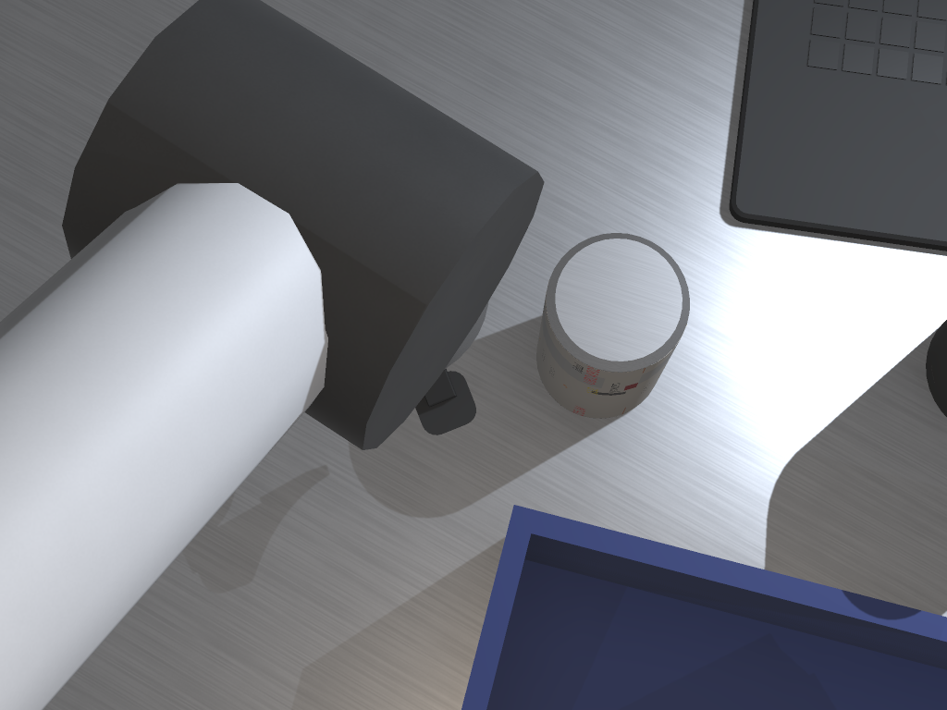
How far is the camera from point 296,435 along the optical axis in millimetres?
814

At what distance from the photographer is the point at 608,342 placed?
70.0 centimetres

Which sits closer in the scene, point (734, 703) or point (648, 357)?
point (648, 357)

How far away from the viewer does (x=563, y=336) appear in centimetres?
70.2

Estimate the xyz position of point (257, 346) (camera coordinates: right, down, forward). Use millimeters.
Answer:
(-59, -2, 419)

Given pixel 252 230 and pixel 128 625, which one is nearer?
pixel 252 230

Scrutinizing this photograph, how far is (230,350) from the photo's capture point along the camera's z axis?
1.355 feet

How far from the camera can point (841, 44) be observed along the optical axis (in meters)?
0.851

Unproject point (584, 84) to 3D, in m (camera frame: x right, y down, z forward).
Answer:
(0.061, -0.150, 0.858)

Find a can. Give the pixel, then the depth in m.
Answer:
(610, 324), 0.702 m

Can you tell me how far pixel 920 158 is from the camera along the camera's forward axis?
836mm

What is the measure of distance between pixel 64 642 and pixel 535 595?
442 mm

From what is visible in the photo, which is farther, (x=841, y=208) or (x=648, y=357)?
(x=841, y=208)

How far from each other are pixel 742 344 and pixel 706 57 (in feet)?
0.541

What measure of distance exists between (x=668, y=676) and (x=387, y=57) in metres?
0.368

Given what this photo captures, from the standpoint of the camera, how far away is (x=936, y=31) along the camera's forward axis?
0.851 meters

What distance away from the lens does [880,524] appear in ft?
2.635

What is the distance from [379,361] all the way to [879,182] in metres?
0.473
